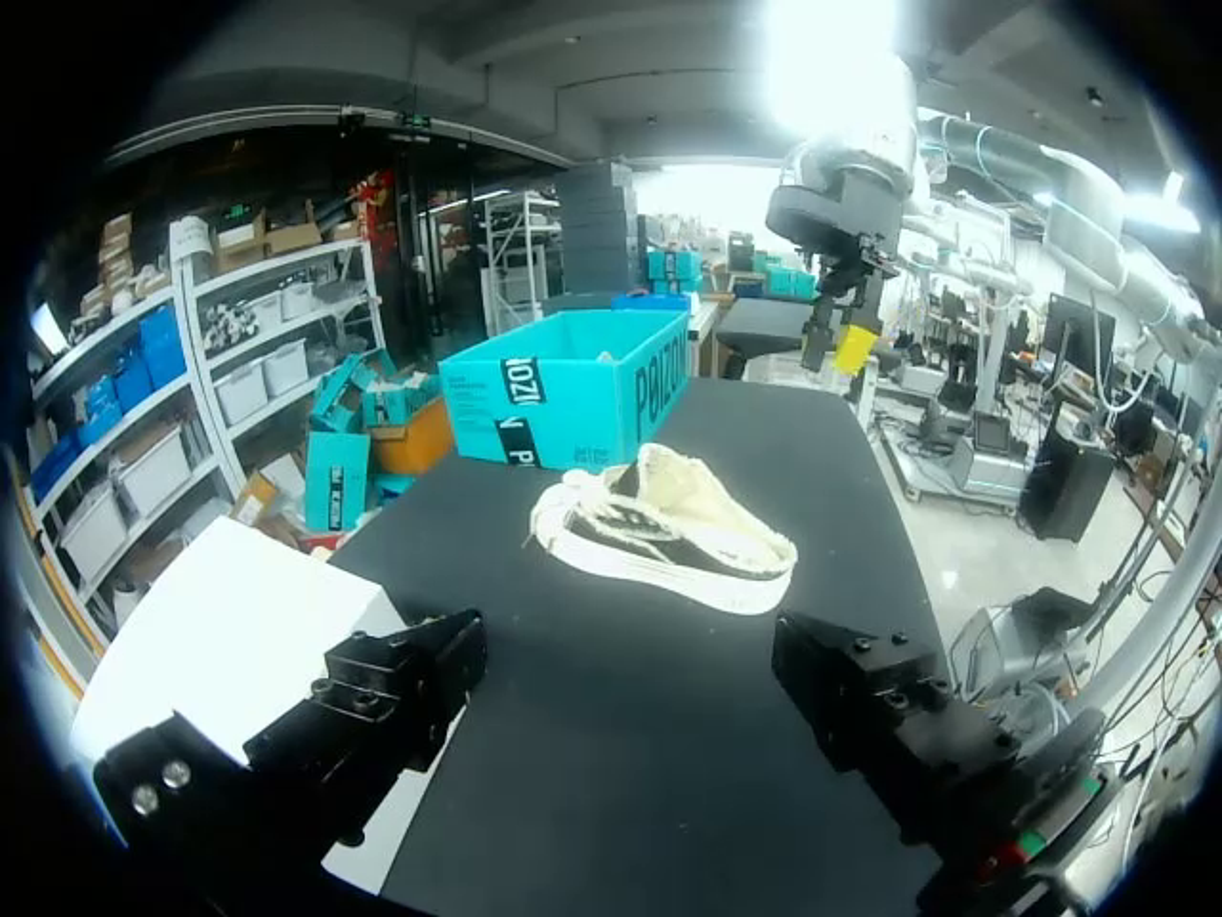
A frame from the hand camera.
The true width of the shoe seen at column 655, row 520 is 11.8 centimeters.
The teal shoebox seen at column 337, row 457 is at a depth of 118.5 centimeters.
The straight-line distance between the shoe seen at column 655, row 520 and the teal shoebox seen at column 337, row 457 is 137.7 centimeters.
